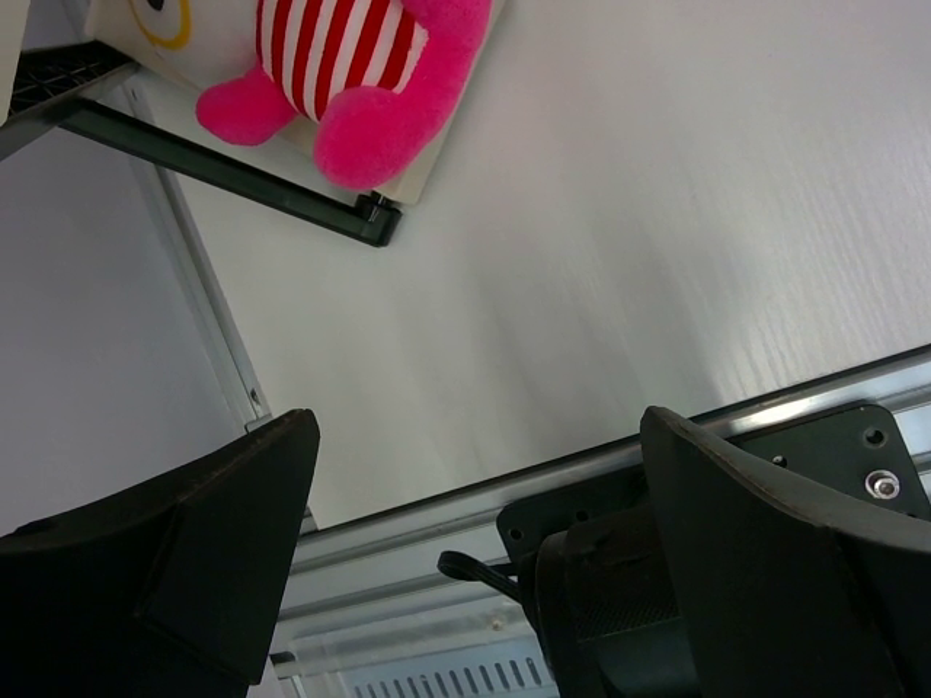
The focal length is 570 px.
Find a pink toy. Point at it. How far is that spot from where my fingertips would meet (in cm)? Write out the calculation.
Where the fingertips would meet: pixel (476, 423), depth ≈ 14.9 cm
Pink toy: pixel (376, 69), depth ≈ 22.5 cm
Ahead = object depth - fingertip depth = 22.5 - 14.9 = 7.6 cm
Right of the fingertips ≈ -3.9 cm
Down from the fingertips ≈ -13.1 cm
Straight-line distance = sqrt(ahead^2 + right^2 + down^2) = sqrt(7.6^2 + (-3.9)^2 + (-13.1)^2) = 15.6 cm
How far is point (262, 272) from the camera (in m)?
0.364
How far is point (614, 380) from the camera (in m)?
0.297
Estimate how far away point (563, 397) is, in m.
0.307
